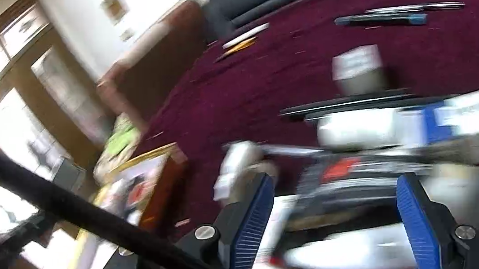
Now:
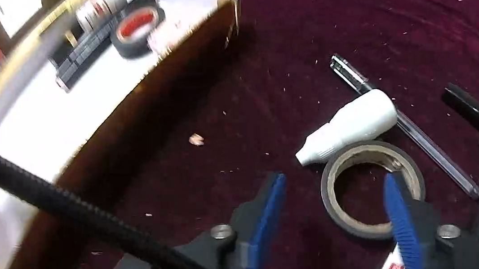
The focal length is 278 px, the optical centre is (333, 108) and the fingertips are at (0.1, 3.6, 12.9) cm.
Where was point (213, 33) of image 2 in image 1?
[170, 175]
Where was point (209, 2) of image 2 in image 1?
[161, 162]
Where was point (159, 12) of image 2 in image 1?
[145, 181]
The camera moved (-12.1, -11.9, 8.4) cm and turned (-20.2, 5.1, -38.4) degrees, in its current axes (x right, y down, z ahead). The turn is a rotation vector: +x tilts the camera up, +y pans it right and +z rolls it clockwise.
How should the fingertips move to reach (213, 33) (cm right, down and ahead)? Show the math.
Match in image 1: (170, 175)
Lens distortion: too large to triangulate
Estimated depth: about 19.4 cm
Right of the camera: about -9.2 cm
Down from the camera: about -5.8 cm
From the fingertips = (right, down, depth) - fingertips = (-9.2, -5.8, 19.4) - (0.1, 3.6, 12.9) = (-9.3, -9.4, 6.5) cm
Between the fingers? no
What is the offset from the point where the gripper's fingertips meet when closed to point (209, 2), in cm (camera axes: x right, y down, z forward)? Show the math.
Match in image 1: (161, 162)
Lens distortion: too large to triangulate
Estimated depth: about 20.5 cm
Right of the camera: about -10.4 cm
Down from the camera: about -9.0 cm
From the fingertips = (right, down, depth) - fingertips = (-10.4, -9.0, 20.5) - (0.1, 3.6, 12.9) = (-10.5, -12.6, 7.6) cm
Between the fingers? no
